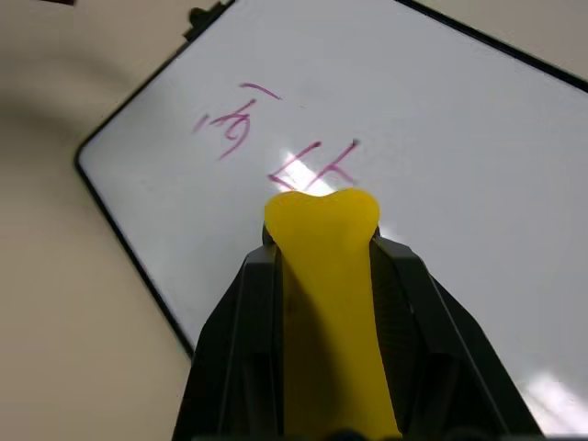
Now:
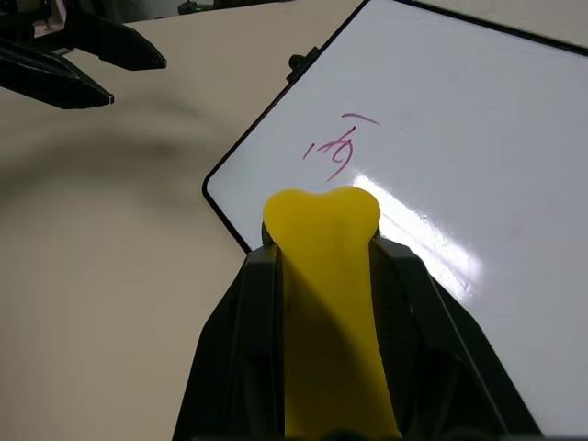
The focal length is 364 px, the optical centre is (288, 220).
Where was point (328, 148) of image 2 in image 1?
[222, 122]
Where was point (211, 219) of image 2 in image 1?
[84, 199]
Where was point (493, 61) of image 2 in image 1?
[402, 38]
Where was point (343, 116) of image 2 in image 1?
[241, 85]
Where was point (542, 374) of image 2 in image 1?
hidden
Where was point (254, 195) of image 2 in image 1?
[136, 172]
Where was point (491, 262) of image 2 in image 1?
hidden
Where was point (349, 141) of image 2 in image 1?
[246, 116]
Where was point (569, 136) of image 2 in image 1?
[469, 127]
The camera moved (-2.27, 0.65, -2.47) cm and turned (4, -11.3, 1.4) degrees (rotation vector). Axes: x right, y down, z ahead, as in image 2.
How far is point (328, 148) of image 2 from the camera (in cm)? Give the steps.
Same point in image 1: (222, 122)
Lens distortion: small
With the camera's turn undone = (222, 122) rotated by (-4, 11.3, -1.4) degrees = (293, 151)
Parallax in x = 293 − 328 = -35 px
Pixels from centre = 293 − 288 = 5 px
Depth = (focal length × move right − pixels from centre × move ahead) / parallax = (364 × (-2.27) − 5 × (-2.47)) / (-35) = (-826.28 − (-12.35)) / (-35) = -813.93 / (-35) = 23.3 cm
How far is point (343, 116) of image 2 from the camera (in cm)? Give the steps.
Same point in image 1: (241, 85)
Lens distortion: small
With the camera's turn undone = (241, 85) rotated by (-4, 11.3, -1.4) degrees = (310, 114)
Parallax in x = 310 − 343 = -33 px
Pixels from centre = 310 − 288 = 22 px
Depth = (focal length × move right − pixels from centre × move ahead) / parallax = (364 × (-2.27) − 22 × (-2.47)) / (-33) = (-826.28 − (-54.34)) / (-33) = -771.94 / (-33) = 23.4 cm
